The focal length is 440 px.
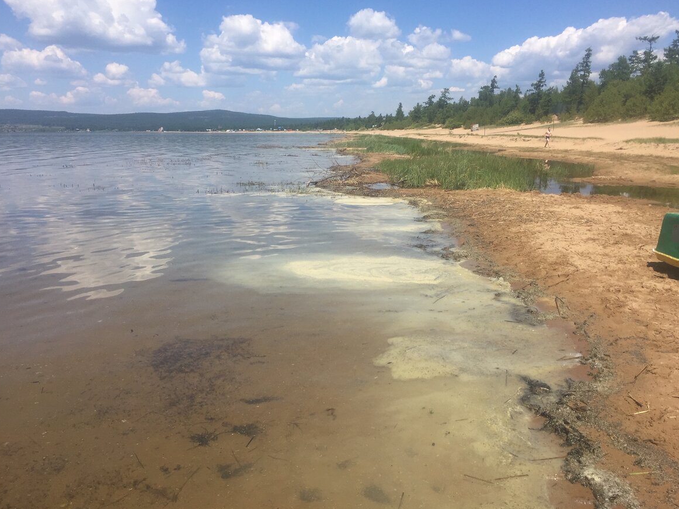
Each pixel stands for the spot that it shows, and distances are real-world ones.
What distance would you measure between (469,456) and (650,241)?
7.00 metres

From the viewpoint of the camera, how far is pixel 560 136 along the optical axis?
124ft

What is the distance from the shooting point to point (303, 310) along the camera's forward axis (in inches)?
231

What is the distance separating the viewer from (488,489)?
302 cm

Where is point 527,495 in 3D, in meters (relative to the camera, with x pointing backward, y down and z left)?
(-2.96, 1.61, -1.25)

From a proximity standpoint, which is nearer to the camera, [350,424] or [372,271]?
[350,424]

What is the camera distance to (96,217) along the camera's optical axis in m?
11.8

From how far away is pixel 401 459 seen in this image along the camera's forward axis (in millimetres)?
3301

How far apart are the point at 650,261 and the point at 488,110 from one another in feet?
233

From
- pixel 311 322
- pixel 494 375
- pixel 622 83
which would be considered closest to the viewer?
pixel 494 375

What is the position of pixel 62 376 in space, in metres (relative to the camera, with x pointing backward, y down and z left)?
(-4.32, 1.18, 2.68)

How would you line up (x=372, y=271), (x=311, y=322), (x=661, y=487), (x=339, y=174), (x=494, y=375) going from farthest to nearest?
(x=339, y=174) → (x=372, y=271) → (x=311, y=322) → (x=494, y=375) → (x=661, y=487)

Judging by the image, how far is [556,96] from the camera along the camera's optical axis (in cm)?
6028

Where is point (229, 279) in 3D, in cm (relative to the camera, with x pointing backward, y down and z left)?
(-700, 40, 173)

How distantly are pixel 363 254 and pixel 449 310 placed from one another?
281cm

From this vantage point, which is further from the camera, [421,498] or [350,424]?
[350,424]

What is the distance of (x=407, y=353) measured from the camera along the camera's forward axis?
478cm

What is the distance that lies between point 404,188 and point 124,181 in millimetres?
12220

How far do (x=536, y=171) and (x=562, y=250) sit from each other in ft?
50.1

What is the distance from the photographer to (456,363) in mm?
4564

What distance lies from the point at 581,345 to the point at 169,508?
4.28 metres

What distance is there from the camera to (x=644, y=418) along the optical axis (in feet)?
11.7
